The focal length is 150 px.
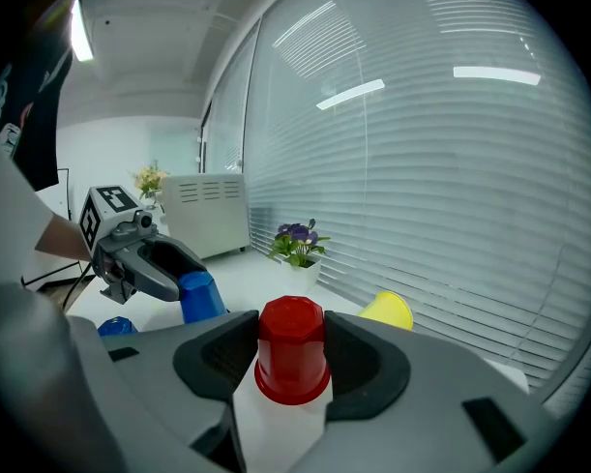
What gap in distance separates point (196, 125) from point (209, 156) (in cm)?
139.9

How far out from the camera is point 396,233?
22.5 centimetres

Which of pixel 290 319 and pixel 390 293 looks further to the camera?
pixel 390 293

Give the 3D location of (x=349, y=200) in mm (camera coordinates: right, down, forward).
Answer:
(110, -73, 283)

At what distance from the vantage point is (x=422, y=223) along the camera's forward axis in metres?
0.19

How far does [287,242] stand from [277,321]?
0.20 m

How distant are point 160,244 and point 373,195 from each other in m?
0.36

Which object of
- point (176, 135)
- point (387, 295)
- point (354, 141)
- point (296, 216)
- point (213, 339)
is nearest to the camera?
point (213, 339)

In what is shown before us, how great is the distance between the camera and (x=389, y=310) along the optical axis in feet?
0.53

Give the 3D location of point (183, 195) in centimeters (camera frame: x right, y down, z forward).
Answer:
(-30.1, -11.1, 32.7)

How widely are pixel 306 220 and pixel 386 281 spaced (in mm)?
237

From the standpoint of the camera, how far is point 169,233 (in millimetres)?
319

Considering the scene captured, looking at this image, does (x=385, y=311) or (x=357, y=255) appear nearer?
(x=385, y=311)

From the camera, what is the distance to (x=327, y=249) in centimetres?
34.2

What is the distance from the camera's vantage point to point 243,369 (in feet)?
0.23

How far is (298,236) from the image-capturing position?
271 mm

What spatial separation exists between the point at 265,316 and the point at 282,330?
0.053 ft

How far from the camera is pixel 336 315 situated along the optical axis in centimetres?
8.9

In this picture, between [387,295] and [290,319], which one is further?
[387,295]

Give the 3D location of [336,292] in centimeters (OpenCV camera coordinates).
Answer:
(9.1, 12.5, 30.9)

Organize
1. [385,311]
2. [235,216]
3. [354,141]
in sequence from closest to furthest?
[385,311] < [354,141] < [235,216]

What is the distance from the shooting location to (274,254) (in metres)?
0.29

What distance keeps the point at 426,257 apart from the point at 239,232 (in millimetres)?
494
